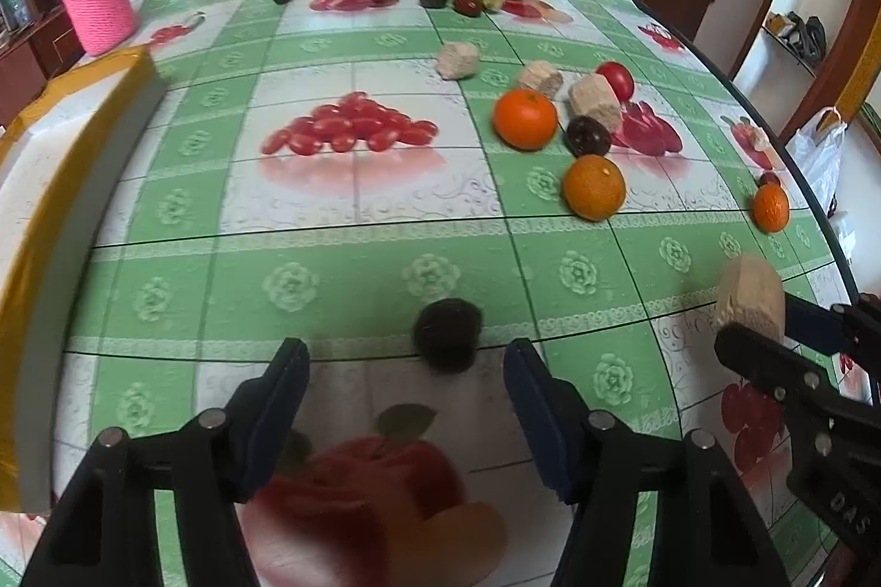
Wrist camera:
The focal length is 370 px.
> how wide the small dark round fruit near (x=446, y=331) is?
around 2.2 centimetres
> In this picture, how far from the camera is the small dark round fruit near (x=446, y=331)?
around 11.9 centimetres
